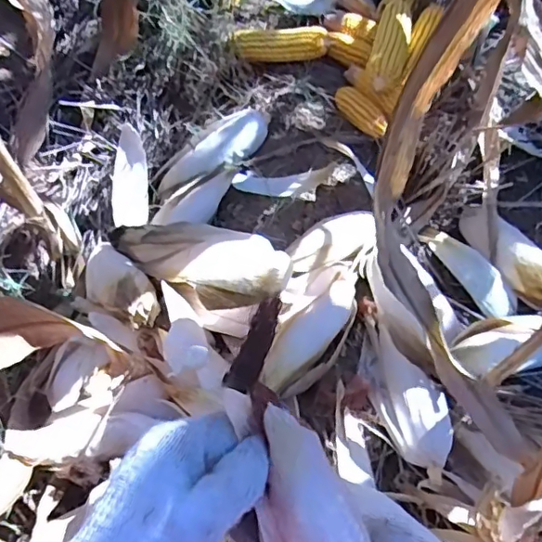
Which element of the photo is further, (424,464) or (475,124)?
(475,124)

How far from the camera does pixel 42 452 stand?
64.2 cm

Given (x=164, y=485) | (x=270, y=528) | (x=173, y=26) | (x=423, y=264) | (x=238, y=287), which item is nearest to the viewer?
(x=164, y=485)

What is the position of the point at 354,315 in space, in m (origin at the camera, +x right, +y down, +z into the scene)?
(0.112, 0.060, 0.746)

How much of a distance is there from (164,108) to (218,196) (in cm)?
25.1

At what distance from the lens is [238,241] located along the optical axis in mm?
703

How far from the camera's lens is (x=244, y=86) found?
0.930 meters

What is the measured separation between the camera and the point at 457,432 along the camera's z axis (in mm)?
683

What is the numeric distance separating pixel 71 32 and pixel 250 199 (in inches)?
20.76

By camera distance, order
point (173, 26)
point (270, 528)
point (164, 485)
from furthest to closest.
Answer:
point (173, 26) → point (270, 528) → point (164, 485)

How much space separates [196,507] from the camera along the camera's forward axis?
0.854 feet

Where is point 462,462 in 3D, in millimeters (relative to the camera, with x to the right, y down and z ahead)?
(233, 233, 673)

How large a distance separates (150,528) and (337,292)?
0.508 m

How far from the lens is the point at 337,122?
88.2 cm

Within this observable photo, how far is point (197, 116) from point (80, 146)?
218 mm

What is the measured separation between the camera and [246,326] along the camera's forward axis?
708mm

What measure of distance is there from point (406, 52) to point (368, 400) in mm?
572

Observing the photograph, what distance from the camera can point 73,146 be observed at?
0.959 metres

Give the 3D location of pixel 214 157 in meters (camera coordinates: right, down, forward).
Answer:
(-0.087, -0.176, 0.858)

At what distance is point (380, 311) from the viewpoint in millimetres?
748

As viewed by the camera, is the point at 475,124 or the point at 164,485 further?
the point at 475,124

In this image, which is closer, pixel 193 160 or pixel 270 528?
pixel 270 528

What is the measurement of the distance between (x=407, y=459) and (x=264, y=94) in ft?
2.001
